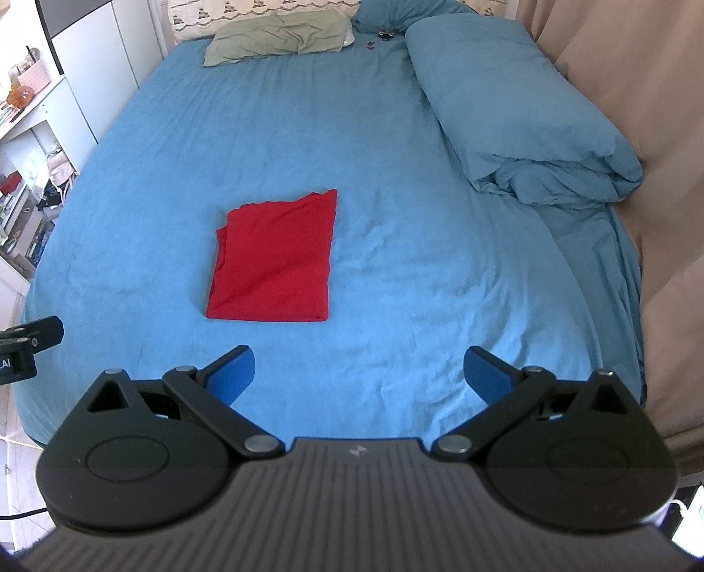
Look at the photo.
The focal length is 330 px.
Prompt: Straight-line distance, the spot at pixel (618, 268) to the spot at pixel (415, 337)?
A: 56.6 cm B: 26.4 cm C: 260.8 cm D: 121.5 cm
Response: A

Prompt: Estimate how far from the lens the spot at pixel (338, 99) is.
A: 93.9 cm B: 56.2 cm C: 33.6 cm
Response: A

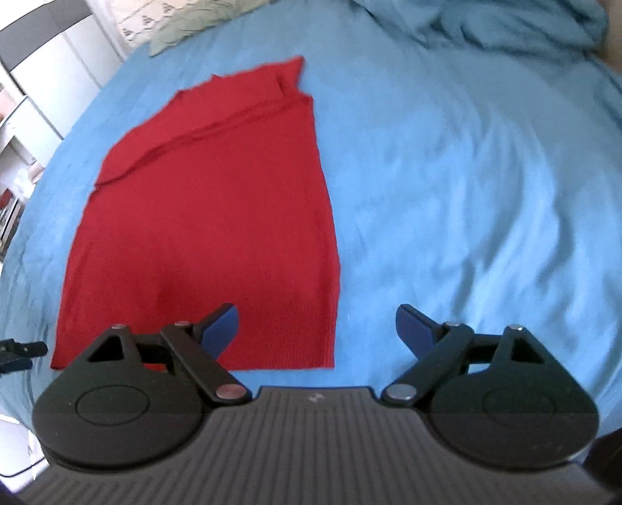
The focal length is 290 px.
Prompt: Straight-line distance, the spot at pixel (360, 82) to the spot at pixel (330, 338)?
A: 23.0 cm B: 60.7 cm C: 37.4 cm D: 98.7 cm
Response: C

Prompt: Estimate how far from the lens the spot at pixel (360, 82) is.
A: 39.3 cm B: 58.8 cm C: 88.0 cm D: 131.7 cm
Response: A

